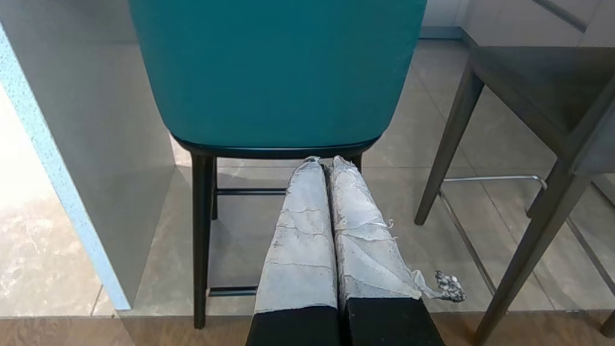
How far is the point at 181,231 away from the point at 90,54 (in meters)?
0.62

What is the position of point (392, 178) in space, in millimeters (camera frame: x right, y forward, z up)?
(321, 1522, -24)

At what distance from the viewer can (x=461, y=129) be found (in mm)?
1087

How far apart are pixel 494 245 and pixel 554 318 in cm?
27.0

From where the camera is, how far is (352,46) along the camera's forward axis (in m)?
0.52

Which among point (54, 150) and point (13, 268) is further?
point (13, 268)

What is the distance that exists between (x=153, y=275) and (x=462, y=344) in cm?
87.3

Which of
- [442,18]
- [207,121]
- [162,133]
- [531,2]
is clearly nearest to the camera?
[207,121]

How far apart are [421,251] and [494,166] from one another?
1.991 ft

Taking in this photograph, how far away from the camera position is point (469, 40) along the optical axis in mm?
2472

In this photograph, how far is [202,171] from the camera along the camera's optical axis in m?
0.73

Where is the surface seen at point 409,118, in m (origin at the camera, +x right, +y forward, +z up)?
(0.474, 1.874, 0.253)

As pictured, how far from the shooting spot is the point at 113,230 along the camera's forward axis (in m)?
0.91

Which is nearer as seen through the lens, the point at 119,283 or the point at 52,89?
the point at 52,89

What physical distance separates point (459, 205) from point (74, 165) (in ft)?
4.01

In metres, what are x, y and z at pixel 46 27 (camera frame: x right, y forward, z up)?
(-0.440, 0.650, 0.245)

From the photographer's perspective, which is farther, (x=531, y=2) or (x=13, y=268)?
(x=531, y=2)

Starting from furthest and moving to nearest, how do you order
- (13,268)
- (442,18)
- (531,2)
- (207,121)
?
(442,18) > (531,2) > (13,268) > (207,121)

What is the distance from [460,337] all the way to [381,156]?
784 millimetres

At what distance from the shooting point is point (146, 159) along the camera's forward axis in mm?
1154

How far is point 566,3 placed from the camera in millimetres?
1649

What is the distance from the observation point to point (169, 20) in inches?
18.49

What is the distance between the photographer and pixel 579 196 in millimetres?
710
